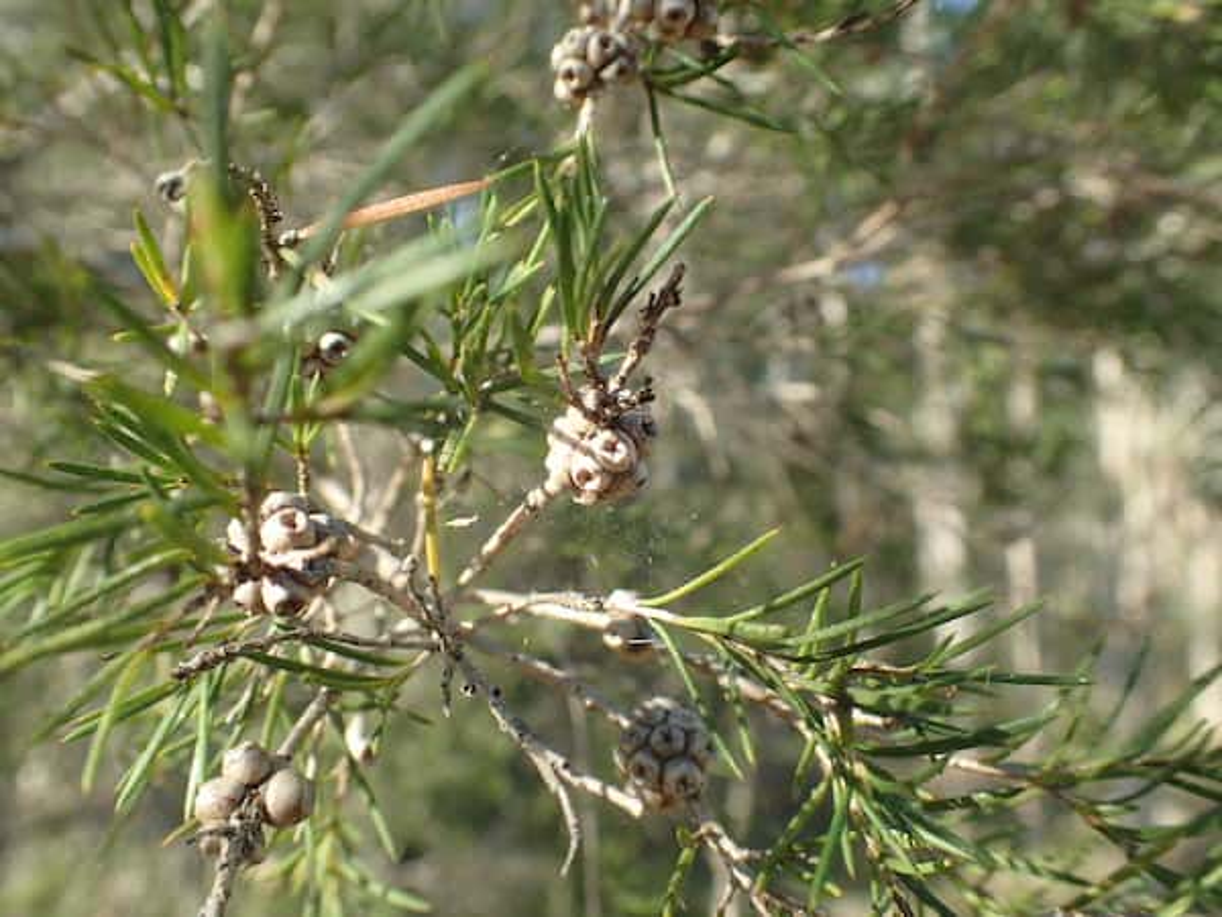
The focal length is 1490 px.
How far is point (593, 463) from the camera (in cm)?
15.2
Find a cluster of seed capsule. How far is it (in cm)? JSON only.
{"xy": [288, 555], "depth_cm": 14.2}
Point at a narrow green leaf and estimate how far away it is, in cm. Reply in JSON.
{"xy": [711, 573], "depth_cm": 15.0}
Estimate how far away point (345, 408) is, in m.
0.116
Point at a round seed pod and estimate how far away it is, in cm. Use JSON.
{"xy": [664, 752], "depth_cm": 17.7}
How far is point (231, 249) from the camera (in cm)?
10.8
